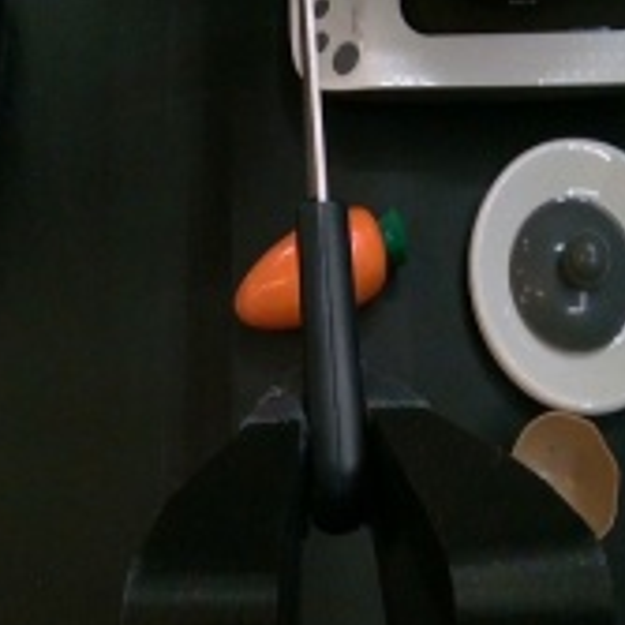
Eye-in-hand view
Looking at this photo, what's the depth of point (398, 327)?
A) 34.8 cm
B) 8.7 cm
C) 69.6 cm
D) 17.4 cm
A)
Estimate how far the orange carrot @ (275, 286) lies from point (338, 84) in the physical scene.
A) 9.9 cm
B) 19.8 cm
A)
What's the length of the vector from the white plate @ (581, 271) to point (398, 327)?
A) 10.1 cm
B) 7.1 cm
A)
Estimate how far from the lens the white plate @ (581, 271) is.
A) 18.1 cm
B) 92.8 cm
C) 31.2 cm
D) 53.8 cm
C)
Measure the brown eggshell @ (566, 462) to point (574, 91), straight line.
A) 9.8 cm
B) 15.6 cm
B)
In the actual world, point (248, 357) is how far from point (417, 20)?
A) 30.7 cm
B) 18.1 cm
B)
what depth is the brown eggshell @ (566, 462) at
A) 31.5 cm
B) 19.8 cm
A)
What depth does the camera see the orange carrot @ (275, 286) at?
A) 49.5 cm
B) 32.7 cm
B)
